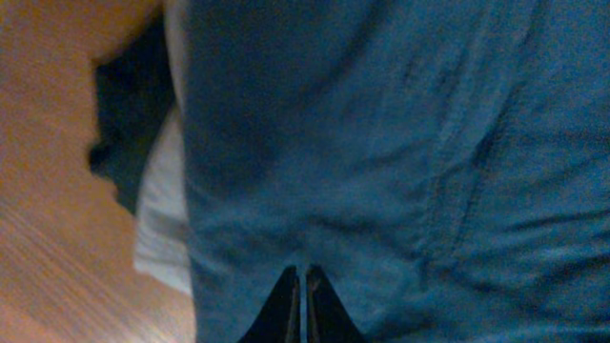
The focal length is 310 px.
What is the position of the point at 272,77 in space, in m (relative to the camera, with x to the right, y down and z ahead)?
(-0.020, -0.054, 0.177)

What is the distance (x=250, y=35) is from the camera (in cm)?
17.0

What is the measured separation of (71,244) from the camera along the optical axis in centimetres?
23.7

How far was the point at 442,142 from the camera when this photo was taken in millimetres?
174

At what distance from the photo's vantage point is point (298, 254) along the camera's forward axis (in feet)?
0.62

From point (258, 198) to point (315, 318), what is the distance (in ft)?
0.44

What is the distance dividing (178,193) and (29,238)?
5.78 inches

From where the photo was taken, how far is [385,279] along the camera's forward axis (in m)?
0.19

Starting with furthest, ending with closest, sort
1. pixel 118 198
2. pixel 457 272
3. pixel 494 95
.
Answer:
pixel 118 198, pixel 457 272, pixel 494 95

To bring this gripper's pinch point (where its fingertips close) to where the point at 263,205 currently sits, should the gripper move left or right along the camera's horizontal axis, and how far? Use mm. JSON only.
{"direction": "left", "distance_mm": 26}

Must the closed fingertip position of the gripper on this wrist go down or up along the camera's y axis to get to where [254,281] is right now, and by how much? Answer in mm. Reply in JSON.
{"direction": "down", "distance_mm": 35}

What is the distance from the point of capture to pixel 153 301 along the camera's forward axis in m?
0.23

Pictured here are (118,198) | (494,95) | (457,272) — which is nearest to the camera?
(494,95)

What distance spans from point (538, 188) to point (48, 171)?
34.0 cm

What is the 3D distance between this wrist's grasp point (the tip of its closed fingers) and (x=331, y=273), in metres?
0.10

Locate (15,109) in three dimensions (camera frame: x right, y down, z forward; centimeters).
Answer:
(-23.1, -5.0, 24.4)

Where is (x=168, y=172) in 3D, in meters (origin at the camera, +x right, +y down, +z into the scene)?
(-0.090, 0.000, 0.200)

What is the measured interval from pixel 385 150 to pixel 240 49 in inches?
3.96

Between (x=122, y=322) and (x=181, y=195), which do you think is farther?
(x=122, y=322)

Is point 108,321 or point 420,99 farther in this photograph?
point 108,321

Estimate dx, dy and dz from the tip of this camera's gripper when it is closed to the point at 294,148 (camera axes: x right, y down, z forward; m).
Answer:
(-0.007, -0.048, 0.091)

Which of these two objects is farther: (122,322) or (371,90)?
(122,322)

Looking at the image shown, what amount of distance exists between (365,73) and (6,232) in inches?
11.83

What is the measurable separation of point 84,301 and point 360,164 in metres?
0.23

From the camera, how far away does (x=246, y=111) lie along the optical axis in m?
0.19

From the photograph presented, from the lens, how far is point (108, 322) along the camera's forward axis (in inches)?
9.09

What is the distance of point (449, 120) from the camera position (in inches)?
6.69
